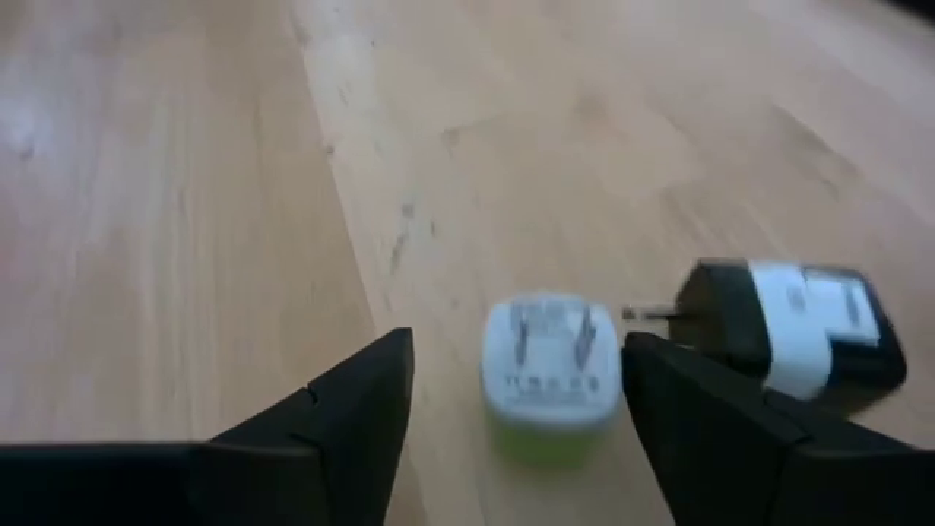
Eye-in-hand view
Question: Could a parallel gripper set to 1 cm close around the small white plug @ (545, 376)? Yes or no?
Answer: No

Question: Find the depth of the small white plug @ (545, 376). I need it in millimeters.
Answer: 92 mm

